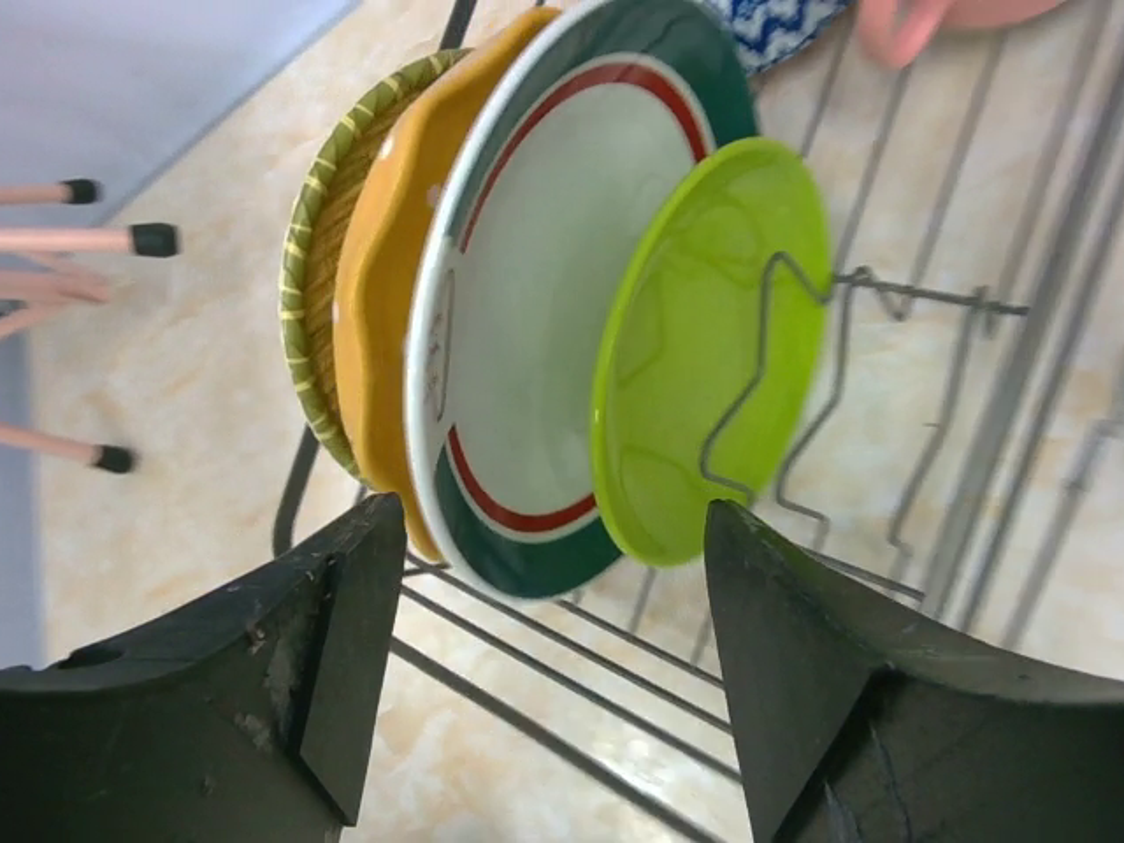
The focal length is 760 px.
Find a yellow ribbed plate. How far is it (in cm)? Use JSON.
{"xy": [380, 299], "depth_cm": 20.0}
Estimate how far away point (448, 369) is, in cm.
20.5
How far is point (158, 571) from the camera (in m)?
0.524
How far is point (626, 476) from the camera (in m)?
0.235
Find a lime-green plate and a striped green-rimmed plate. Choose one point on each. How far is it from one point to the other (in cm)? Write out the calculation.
Lime-green plate: at (705, 334), depth ≈ 24.9 cm
Striped green-rimmed plate: at (309, 264), depth ≈ 23.9 cm
Offset across the image ≈ 12.8 cm
Depth offset = 24.9 - 23.9 = 1.0 cm
Total distance = √(offset across the image² + depth offset²) = √(12.8² + 1.0²) = 12.8 cm
